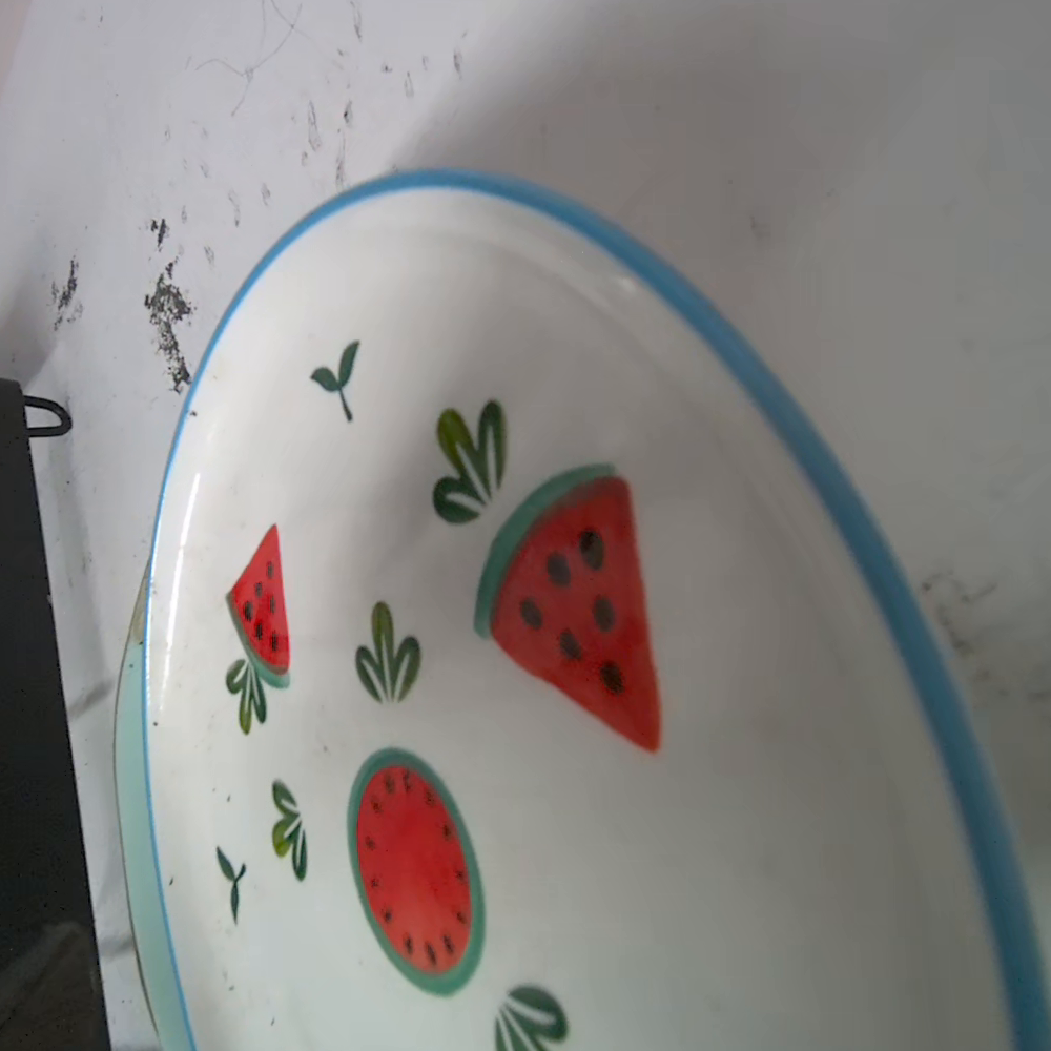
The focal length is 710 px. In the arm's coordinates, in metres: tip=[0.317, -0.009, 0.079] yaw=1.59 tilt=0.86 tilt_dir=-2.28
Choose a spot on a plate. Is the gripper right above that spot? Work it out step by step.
Plate: at (496, 625)
Spot straight below the gripper: (647, 838)
Error right in the picture ≈ -0.020 m
Error up in the picture ≈ 0.040 m
Picture right, in the arm's axes = (cos(yaw), sin(yaw)) = (cos(1.59), sin(1.59)) = (-0.019, 1.000)
Picture up, in the arm's axes = (-sin(yaw), cos(yaw)) = (-1.000, -0.019)
Move = error right × picture right + error up × picture up = -0.020 × (-0.019, 1.000) + 0.040 × (-1.000, -0.019) = (-0.040, -0.021) m
New position = tip + move = (0.317, -0.009) + (-0.040, -0.021) = (0.277, -0.030) m
Distance to move = √((-0.040)² + (-0.021)²) = 0.045 m
Lined up (within 0.02 m)? 0.045 ≥ 0.02, so no
